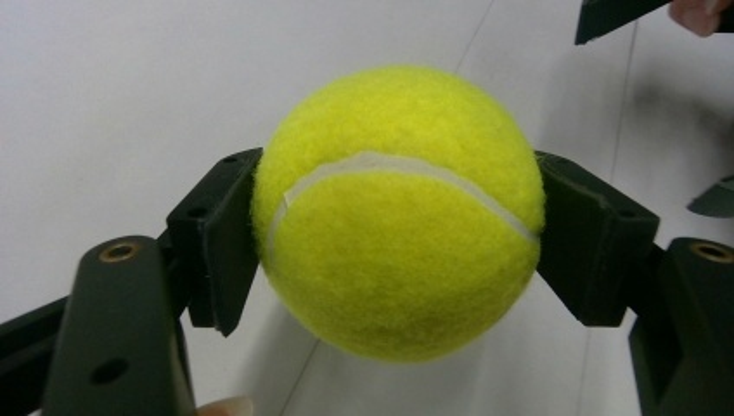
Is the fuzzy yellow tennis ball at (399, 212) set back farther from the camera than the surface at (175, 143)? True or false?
false

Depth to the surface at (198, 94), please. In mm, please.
approximately 170 mm

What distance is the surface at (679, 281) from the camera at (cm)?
approximately 6.1 cm

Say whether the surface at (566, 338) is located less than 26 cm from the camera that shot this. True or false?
true

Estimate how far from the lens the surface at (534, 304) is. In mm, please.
approximately 148 mm

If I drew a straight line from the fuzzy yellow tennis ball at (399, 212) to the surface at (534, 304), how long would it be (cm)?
approximately 11.7 cm

